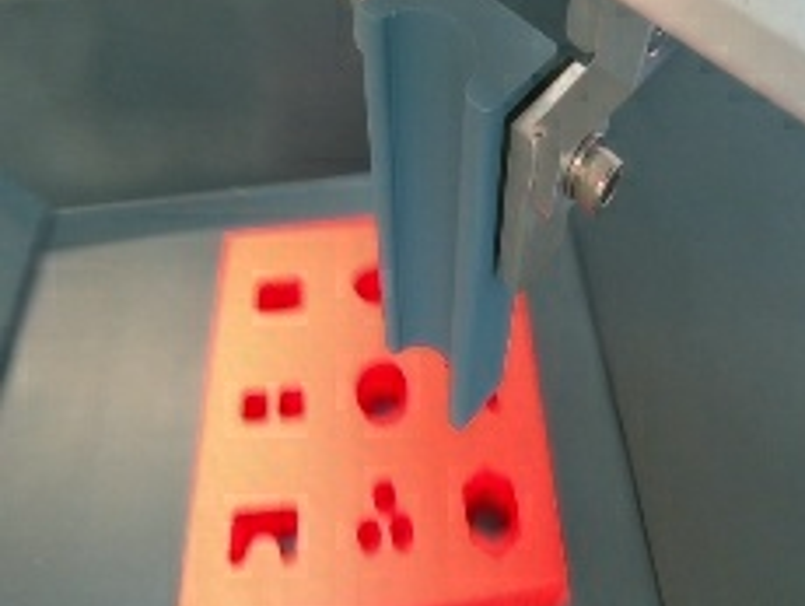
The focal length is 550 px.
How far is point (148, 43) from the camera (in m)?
0.441
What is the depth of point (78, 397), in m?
0.432
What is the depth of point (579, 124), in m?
0.109
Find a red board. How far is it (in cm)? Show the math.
Pixel: (337, 499)
Edge pixels: (201, 449), (542, 411)
Size in the image = sqrt((542 - 201)^2 + (449 - 411)^2) = 343 px
Physical size: about 22.9 cm
Distance = focal length * physical size / size in the image = 550 * 22.9 / 343 = 36.7 cm
